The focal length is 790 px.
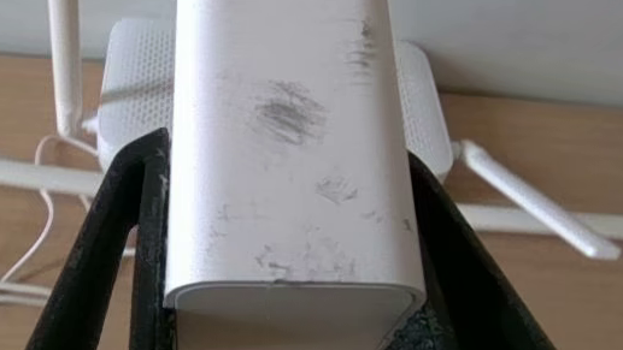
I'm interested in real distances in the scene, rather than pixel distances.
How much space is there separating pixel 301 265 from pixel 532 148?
465 millimetres

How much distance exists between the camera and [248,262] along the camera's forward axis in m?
0.077

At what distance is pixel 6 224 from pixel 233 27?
1.187 feet

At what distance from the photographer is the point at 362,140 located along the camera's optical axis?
0.086 meters

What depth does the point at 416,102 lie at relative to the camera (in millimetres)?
483

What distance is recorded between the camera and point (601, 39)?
0.535 metres

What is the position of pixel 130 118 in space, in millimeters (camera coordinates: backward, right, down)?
(-438, -104, -32)

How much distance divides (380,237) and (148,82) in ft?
1.303

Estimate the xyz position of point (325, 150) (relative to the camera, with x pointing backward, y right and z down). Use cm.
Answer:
(-8.5, 0.1, -0.2)

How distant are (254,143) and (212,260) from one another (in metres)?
0.014

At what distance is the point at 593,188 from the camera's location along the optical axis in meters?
0.503

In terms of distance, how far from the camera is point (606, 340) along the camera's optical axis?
422mm

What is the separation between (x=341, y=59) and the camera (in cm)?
9.2

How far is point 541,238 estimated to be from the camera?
0.465 meters

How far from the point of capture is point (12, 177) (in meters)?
0.402

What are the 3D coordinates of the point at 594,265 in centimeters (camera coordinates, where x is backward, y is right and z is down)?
(-45.9, 15.4, 5.1)
